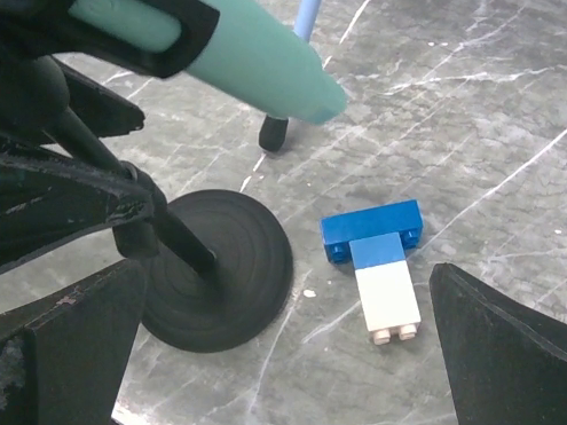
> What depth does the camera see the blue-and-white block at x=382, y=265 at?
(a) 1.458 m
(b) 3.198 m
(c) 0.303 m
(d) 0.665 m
c
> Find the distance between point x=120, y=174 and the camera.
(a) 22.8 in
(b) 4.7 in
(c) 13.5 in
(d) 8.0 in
d
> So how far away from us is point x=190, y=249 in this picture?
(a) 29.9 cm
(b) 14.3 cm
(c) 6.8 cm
a
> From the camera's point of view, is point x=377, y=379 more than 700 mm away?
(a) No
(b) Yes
a
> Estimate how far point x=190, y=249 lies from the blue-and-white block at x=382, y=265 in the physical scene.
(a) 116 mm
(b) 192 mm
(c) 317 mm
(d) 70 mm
a
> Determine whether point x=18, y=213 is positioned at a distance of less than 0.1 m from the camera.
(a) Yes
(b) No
b
